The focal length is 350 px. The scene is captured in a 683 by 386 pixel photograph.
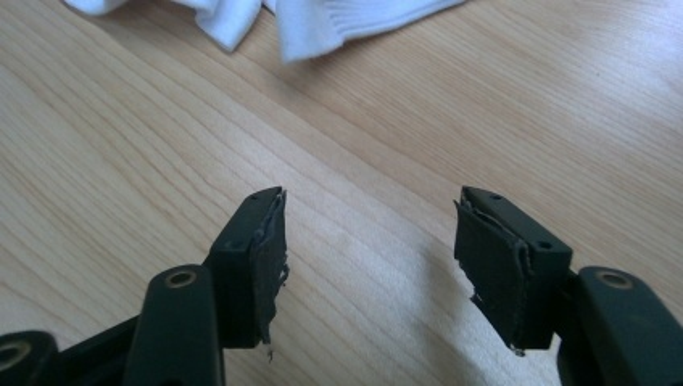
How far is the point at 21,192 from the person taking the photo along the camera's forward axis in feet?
0.457

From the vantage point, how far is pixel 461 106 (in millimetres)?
149

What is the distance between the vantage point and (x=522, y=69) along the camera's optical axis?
0.157 meters

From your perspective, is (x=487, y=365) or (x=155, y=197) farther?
(x=155, y=197)

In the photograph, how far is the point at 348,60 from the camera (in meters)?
0.163

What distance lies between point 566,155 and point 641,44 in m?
0.077

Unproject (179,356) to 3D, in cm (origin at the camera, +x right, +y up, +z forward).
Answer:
(-2.3, -2.3, 4.9)

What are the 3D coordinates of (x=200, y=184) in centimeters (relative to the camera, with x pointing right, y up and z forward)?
(-5.5, 0.3, 13.8)

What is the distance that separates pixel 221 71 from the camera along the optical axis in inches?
6.41

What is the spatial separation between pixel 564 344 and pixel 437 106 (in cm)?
10.5

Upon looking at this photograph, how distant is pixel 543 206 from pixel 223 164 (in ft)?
0.407

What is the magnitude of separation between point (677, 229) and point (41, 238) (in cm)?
23.2

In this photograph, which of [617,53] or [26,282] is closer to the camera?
[26,282]

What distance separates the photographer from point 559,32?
166 millimetres

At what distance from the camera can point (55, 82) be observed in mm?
164

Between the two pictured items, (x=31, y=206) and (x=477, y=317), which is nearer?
(x=477, y=317)

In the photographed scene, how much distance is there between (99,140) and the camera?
14.9cm
